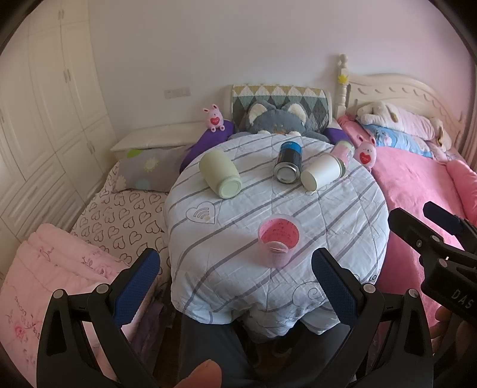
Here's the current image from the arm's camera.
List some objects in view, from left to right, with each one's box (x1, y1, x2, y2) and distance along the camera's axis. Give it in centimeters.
gray floral pillow: [114, 146, 190, 192], 110.3 cm
purple cushion: [179, 120, 234, 173], 97.4 cm
light green cup: [199, 150, 242, 199], 38.6 cm
pink bunny toy: [203, 104, 225, 132], 103.1 cm
gray plush toy: [231, 100, 329, 143], 103.8 cm
pink plastic cup: [258, 215, 300, 268], 26.9 cm
black and blue can: [273, 141, 302, 184], 40.5 cm
white paper cup: [301, 154, 343, 192], 38.0 cm
purple cushion: [323, 127, 351, 145], 92.4 cm
pink bunny toy: [354, 135, 377, 171], 63.5 cm

